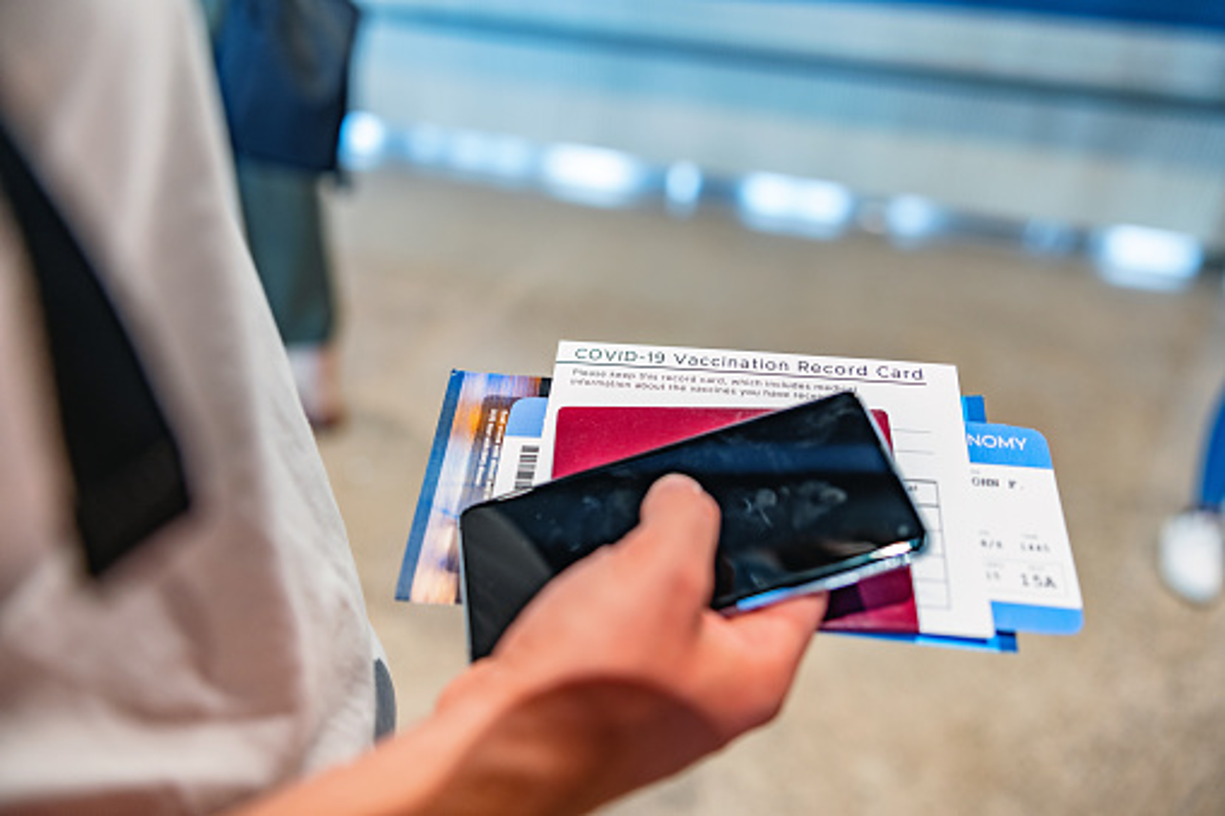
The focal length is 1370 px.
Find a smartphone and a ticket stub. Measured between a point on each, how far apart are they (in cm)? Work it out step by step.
Smartphone: at (759, 489), depth ≈ 43.4 cm
Ticket stub: at (1021, 530), depth ≈ 43.9 cm
Offset in the image plane ≈ 8.6 cm
Depth offset = 43.9 - 43.4 = 0.5 cm
Distance = √(offset in the image plane² + depth offset²) = √(8.6² + 0.5²) = 8.6 cm
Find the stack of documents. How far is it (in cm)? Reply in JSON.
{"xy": [711, 391], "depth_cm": 46.7}
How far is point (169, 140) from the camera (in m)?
0.31
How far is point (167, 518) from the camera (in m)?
0.32
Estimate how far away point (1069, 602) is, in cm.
43.0
